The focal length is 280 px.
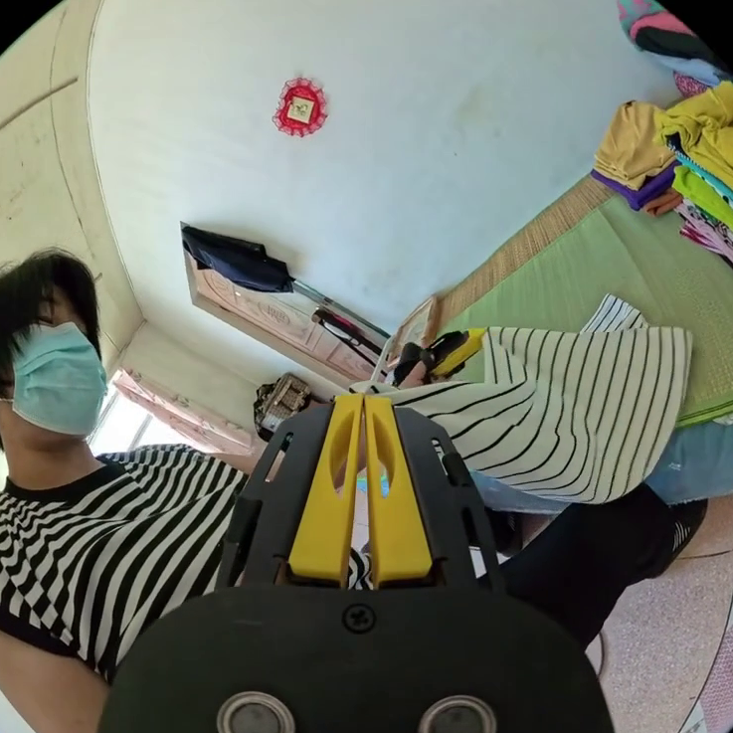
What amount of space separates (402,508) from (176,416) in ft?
14.238

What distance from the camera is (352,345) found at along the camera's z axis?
2029mm

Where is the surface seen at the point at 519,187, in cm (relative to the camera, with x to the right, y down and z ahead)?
(63.2, -76.6, 94.8)

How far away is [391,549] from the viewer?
0.058 metres

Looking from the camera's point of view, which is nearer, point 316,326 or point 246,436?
point 316,326

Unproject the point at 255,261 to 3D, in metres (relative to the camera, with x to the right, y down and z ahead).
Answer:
(-0.750, -0.733, 1.763)

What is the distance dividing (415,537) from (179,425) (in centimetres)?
432.3

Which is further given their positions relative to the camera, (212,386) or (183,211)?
(212,386)

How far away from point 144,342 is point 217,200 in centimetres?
308.6

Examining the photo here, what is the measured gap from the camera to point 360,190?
1.243 m

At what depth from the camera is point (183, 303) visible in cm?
275.4

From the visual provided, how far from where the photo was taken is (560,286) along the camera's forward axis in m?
0.679

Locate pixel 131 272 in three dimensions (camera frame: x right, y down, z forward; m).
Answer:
(-2.752, -1.220, 2.537)

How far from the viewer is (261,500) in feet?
0.224

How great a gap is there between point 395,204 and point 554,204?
717 millimetres

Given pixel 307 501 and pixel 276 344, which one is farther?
pixel 276 344

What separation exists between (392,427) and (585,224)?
99.8cm

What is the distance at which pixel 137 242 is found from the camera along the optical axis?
81.09 inches

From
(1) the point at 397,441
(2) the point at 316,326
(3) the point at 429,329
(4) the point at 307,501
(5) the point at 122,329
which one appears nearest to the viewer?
(4) the point at 307,501

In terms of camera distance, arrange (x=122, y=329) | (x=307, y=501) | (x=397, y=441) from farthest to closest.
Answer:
(x=122, y=329) → (x=397, y=441) → (x=307, y=501)

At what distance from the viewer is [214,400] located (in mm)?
3669

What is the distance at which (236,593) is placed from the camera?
4.1cm

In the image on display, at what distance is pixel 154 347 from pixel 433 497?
4631mm
